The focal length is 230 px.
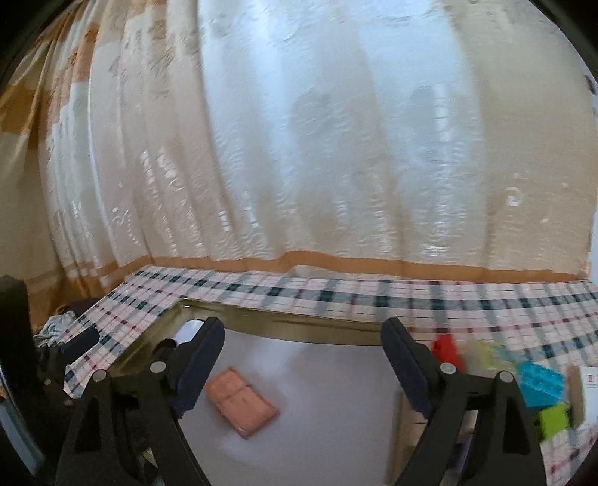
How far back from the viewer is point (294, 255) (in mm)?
418

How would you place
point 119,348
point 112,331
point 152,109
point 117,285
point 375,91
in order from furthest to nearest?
1. point 117,285
2. point 152,109
3. point 112,331
4. point 119,348
5. point 375,91

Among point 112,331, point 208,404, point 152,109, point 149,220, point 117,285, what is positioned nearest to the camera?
point 208,404

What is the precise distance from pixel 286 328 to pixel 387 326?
172 mm

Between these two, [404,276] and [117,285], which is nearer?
[404,276]

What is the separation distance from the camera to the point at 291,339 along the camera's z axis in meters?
0.26

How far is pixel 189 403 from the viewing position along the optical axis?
0.06 meters

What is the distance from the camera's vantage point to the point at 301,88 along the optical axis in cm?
27.2

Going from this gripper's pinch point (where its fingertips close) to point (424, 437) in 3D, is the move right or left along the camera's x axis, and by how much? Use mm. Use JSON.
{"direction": "right", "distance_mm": 31}

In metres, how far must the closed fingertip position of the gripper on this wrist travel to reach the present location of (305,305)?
0.20

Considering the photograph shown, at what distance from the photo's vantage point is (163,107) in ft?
1.04

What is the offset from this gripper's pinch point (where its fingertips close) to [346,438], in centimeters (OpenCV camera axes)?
(3.6, 11.4, 1.6)

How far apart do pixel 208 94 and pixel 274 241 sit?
0.929 ft

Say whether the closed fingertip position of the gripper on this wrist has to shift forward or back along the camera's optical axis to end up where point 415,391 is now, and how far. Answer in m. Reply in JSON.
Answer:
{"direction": "back", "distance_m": 0.063}

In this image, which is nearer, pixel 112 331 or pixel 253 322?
pixel 253 322

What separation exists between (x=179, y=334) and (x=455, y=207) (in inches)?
16.85

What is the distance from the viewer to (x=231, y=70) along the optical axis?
0.860 ft

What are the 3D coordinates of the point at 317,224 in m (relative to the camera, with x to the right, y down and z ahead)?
(0.025, -0.054, 0.371)

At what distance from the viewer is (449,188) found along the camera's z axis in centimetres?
25.8

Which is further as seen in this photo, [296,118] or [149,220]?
[149,220]

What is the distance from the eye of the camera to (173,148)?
0.36 meters

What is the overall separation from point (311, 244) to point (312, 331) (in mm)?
183

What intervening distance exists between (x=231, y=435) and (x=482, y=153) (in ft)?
1.41

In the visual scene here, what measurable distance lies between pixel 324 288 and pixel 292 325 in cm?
12.4

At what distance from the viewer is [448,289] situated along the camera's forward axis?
1.008 feet

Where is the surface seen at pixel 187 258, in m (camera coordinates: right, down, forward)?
(-0.265, 0.002, 0.487)

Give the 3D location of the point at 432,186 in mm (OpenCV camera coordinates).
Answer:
(181, -98, 269)
